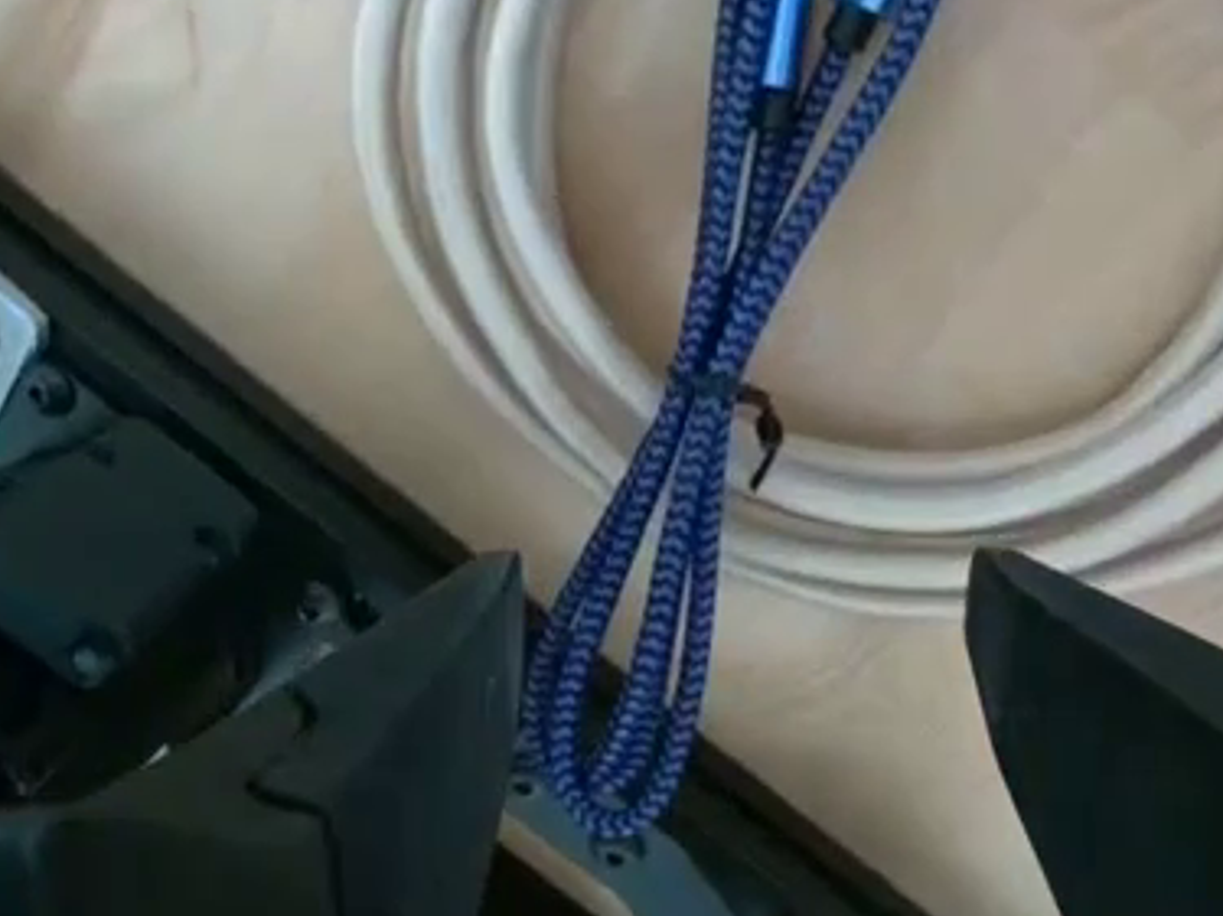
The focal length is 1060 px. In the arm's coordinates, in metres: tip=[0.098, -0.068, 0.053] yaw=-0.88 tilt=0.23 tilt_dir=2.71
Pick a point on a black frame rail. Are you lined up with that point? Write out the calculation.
Black frame rail: pixel (242, 425)
Going straight down, the gripper lands at: (793, 340)
Error right in the image ≈ -0.080 m
Error up in the image ≈ -0.008 m
Image right, in the arm's axes = (cos(yaw), sin(yaw)) = (cos(-0.88), sin(-0.88)) = (0.637, -0.771)
Image up, in the arm's axes = (-sin(yaw), cos(yaw)) = (0.771, 0.637)
Move = error right · image right + error up · image up = -0.080 · (0.637, -0.771) + (-0.008) · (0.771, 0.637) = (-0.057, 0.057) m
New position = tip + move = (0.098, -0.068) + (-0.057, 0.057) = (0.041, -0.011) m
Distance to move = √((-0.057)² + 0.057²) = 0.081 m
Lined up (within 0.02 m)? 0.081 ≥ 0.02, so no
